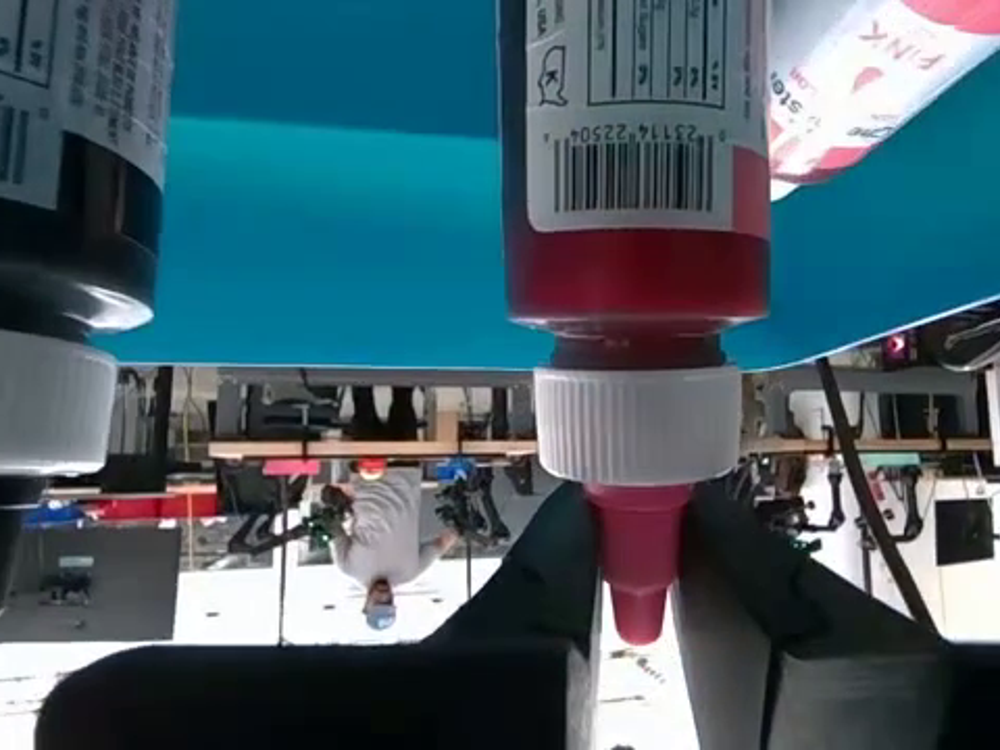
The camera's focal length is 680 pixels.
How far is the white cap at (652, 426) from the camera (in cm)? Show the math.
Physical size: about 2.7 cm
Opposite edges: (539, 428), (739, 426)
Size in pixels = sqrt((739 - 539)^2 + (428 - 426)^2) = 200 px
Depth = focal length * physical size / size in pixels = 680 * 2.7 / 200 = 9.2 cm
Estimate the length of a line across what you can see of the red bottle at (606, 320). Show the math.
Physical size: about 2.9 cm
Opposite edges: (519, 322), (748, 319)
Size in pixels = sqrt((748 - 519)^2 + (322 - 319)^2) = 229 px
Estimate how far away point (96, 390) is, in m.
0.08
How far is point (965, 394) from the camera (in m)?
3.39
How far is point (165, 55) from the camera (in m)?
0.08
